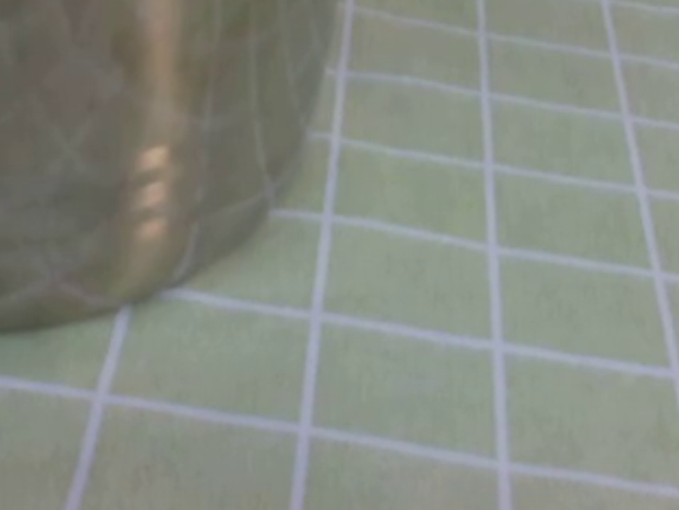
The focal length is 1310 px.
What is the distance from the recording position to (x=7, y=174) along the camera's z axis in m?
0.300

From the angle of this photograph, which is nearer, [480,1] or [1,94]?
[1,94]

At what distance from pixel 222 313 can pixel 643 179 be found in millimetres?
159

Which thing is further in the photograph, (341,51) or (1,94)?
(341,51)

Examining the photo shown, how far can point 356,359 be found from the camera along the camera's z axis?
35.4cm

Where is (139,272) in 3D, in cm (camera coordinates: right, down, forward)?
(-5.3, 0.5, 34.9)

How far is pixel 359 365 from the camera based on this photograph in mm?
353

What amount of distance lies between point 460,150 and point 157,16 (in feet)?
0.532

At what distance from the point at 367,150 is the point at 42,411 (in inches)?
5.81

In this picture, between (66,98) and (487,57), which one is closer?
(66,98)

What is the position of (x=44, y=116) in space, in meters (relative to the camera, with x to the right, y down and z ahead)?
(-0.066, -0.031, 0.293)

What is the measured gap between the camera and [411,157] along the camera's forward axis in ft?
1.390

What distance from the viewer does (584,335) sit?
376 mm

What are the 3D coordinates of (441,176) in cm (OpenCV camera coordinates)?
(3.3, -2.5, 41.9)

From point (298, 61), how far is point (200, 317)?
0.074 meters

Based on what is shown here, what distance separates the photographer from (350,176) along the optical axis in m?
0.411

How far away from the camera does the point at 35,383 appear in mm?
330

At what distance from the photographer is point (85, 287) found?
34.3 cm

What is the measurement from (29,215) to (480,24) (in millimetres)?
231

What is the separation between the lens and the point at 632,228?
0.416m

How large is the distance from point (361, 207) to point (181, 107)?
10.0 cm
